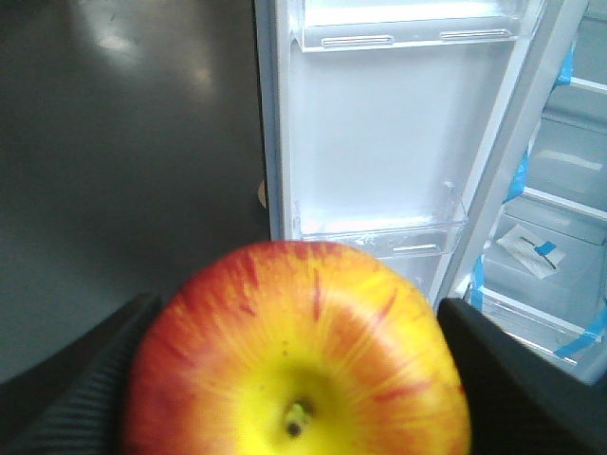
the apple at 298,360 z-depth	89 millimetres
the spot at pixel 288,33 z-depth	541 millimetres
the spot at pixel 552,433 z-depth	69 millimetres
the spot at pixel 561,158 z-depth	1239 millimetres
